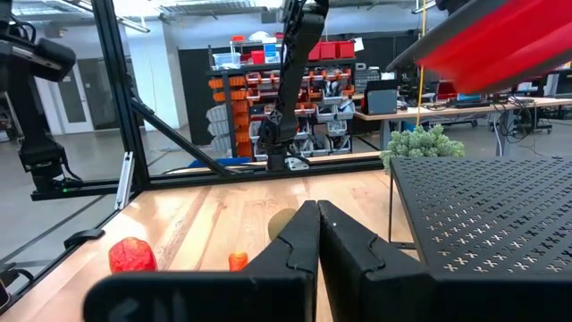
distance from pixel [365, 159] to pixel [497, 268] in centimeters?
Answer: 69.8 cm
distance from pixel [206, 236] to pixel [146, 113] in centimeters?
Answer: 39.2 cm
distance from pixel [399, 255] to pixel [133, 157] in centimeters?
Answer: 80.7 cm
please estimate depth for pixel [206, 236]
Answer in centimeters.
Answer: 52.3 cm
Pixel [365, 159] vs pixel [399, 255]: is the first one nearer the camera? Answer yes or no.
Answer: no
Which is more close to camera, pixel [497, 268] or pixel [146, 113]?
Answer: pixel [497, 268]
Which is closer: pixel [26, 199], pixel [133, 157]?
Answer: pixel [133, 157]
